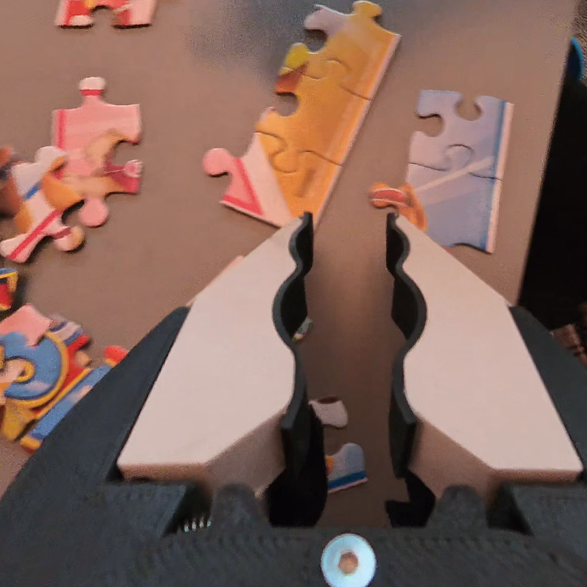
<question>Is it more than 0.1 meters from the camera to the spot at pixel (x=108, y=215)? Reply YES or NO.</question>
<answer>YES</answer>
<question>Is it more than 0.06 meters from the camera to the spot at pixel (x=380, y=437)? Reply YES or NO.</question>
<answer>YES</answer>
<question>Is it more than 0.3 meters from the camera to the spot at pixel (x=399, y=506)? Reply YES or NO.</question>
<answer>NO</answer>
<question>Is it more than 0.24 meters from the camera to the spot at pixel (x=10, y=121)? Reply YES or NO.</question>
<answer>NO</answer>
